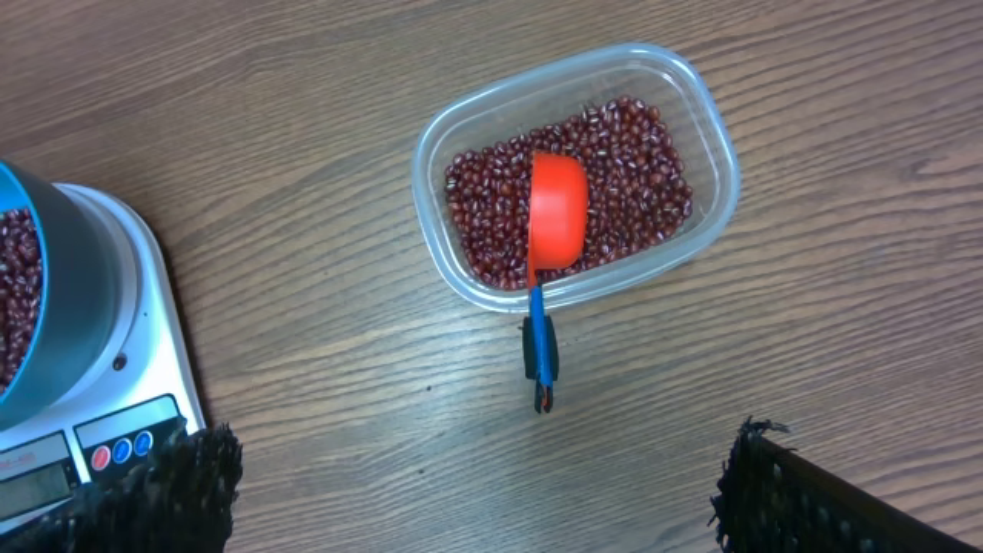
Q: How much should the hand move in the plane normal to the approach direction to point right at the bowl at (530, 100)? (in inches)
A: To line the gripper up with the bowl at (530, 100) in its own frame, it should move 0.9 inches right and 1.7 inches up.
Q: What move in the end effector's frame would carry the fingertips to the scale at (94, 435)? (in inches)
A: The TCP reaches the scale at (94, 435) after a tool-frame translation of 9.6 inches left, 5.8 inches down and 6.4 inches forward.
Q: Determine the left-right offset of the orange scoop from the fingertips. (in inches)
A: The arm's lateral step to align the jaws with the orange scoop is 1.4 inches right.
